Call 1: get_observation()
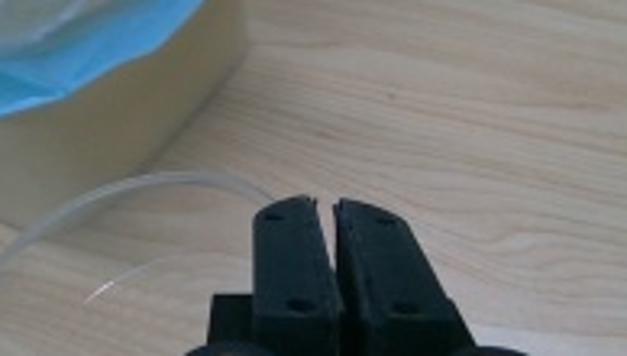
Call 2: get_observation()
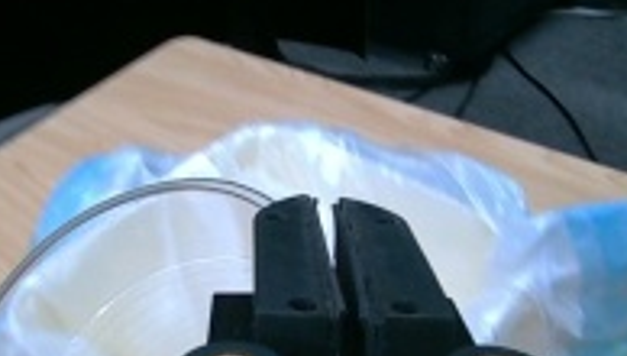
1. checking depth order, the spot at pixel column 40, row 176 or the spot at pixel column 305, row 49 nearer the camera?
The spot at pixel column 40, row 176
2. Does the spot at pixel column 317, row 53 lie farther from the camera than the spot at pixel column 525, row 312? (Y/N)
Y
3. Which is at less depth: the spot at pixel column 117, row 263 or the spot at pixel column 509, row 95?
The spot at pixel column 117, row 263
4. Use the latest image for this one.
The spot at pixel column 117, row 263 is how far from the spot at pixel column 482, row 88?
Roughly 161.1 centimetres
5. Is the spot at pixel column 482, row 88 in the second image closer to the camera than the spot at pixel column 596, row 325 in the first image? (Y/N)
N
